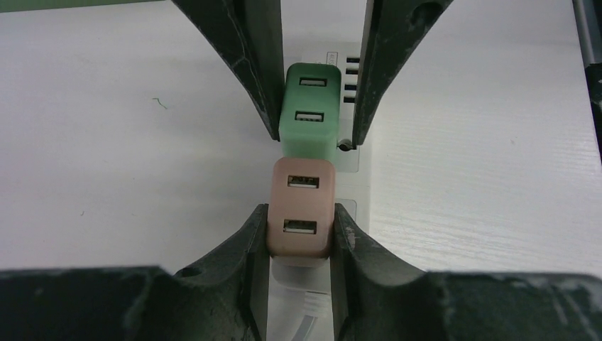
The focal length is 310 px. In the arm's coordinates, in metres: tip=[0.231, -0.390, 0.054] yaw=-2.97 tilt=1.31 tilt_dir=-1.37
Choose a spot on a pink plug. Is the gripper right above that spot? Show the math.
Pink plug: pixel (301, 206)
Where the gripper would land: (301, 209)
Offset right in the picture ≈ 0.004 m
Offset up in the picture ≈ -0.009 m
Picture right, in the arm's axes = (cos(yaw), sin(yaw)) = (cos(-2.97), sin(-2.97)) = (-0.985, -0.171)
Picture up, in the arm's axes = (-sin(yaw), cos(yaw)) = (0.171, -0.985)
Move = offset right × picture right + offset up × picture up = 0.004 × (-0.985, -0.171) + (-0.009) × (0.171, -0.985) = (-0.005, 0.008) m
Target = tip + move = (0.231, -0.390) + (-0.005, 0.008) = (0.226, -0.382) m
Length of the move = √((-0.005)² + 0.008²) = 0.009 m
Lined up (within 0.02 m)? 0.009 < 0.02, so yes
